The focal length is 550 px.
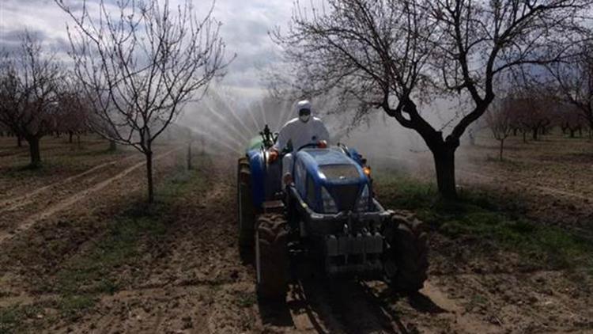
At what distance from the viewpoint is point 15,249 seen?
8422 mm

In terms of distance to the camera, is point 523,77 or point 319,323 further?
point 523,77

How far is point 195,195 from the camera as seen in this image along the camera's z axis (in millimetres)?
13859

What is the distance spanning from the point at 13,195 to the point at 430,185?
11145 millimetres

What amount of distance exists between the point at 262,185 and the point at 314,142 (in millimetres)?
1037

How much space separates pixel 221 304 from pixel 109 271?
2121mm

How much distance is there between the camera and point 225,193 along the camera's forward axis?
46.3ft

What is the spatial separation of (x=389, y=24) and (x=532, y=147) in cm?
3189

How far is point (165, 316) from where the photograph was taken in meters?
5.70

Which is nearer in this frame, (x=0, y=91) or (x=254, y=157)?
(x=254, y=157)

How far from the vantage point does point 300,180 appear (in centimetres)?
643

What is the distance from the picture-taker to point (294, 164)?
22.7ft

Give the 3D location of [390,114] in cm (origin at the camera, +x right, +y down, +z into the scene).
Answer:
(202, -113, 1180)

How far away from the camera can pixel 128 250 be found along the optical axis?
27.2ft

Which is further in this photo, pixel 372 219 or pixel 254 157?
pixel 254 157

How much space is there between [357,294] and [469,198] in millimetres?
6481

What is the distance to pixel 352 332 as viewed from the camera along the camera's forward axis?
5.18 m

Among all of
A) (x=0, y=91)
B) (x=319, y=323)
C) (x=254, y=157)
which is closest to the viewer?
(x=319, y=323)

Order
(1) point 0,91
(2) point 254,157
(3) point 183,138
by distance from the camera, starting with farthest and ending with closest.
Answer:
(3) point 183,138 > (1) point 0,91 > (2) point 254,157

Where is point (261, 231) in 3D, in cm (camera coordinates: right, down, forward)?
(-37, 68, 579)

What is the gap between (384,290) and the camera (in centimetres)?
635

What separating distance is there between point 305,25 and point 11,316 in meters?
8.09

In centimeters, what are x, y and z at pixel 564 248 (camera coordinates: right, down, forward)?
(385, 116, 786)
